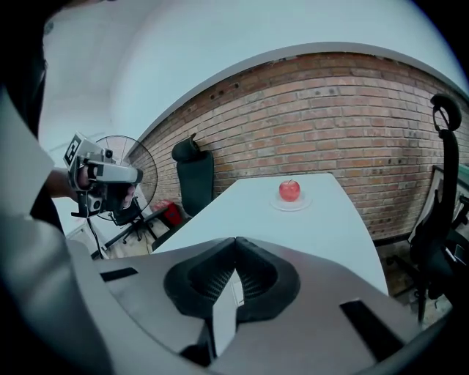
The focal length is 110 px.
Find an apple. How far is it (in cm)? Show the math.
Pixel: (289, 189)
Edge pixels: (279, 190), (300, 190)
Size in the image = 300 - 279 = 21 px
Actual size ~ 7.4 cm
Distance = focal length * actual size / size in the image = 110 * 7.4 / 21 = 38.8 cm
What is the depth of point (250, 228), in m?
0.334
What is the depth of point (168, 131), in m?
0.984
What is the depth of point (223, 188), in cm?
95.7
